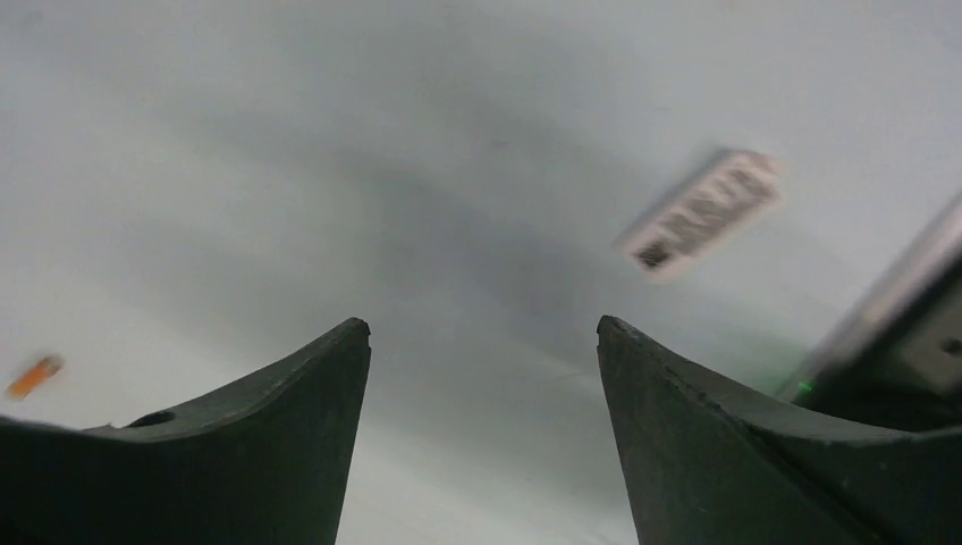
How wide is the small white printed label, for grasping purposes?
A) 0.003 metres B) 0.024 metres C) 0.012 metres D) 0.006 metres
B

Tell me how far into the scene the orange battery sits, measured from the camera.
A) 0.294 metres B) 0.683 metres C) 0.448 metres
A

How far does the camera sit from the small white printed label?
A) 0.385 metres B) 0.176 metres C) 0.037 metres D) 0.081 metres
B

